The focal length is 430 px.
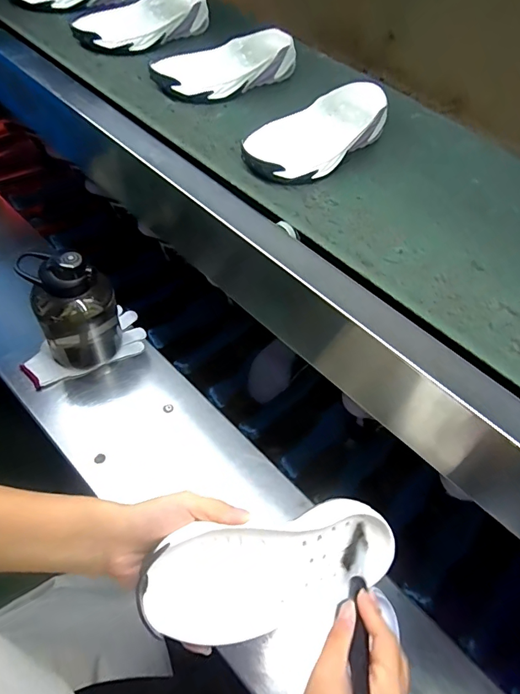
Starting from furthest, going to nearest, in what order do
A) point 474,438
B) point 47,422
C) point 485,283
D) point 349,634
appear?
point 47,422 > point 474,438 > point 485,283 > point 349,634

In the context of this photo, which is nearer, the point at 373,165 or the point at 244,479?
the point at 373,165

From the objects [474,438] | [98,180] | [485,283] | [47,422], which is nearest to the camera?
[485,283]

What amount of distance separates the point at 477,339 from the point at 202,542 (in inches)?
11.03

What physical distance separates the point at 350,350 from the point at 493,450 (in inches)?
11.60

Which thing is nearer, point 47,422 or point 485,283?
point 485,283

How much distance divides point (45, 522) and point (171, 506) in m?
0.090

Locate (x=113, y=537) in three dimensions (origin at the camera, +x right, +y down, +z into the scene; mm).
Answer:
(-107, 139, 313)

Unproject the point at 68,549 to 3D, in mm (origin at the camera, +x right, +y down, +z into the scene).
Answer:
(-139, 147, 312)

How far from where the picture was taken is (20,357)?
0.673 metres

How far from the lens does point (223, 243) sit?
2.461 feet

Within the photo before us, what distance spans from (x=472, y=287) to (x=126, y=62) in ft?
1.507

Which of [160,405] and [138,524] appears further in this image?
[160,405]

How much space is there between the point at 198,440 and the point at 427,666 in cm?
42.5

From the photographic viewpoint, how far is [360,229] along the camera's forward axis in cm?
42.3

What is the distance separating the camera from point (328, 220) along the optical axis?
16.62 inches

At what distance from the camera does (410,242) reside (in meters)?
0.422

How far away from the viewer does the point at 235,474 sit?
650 mm

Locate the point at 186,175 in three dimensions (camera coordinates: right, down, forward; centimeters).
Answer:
(-7.2, -16.8, 41.7)

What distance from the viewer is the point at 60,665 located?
0.344 meters

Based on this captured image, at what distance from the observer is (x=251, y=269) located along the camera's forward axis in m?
0.757

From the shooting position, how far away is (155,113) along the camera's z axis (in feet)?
1.535

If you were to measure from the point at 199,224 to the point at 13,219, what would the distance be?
0.366 metres
